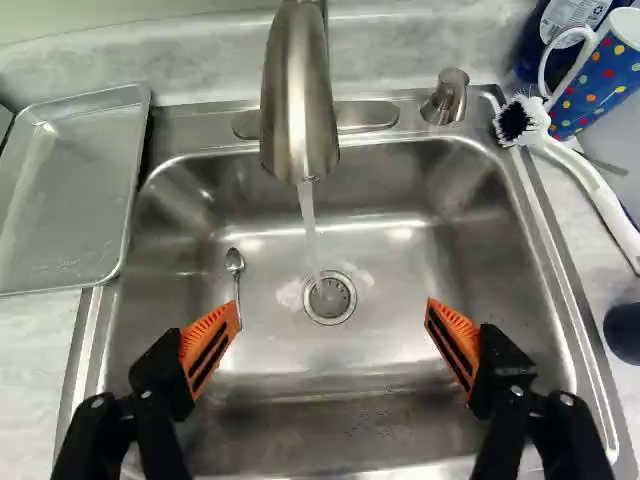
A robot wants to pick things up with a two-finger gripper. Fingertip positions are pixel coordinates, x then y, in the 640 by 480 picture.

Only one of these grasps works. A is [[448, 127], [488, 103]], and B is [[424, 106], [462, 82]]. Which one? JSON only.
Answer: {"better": "B", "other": "misses"}

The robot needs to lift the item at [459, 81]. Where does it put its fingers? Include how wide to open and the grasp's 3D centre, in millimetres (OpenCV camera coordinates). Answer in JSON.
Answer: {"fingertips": [[424, 92], [472, 108]], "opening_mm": 74, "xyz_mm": [173, -218, 345]}

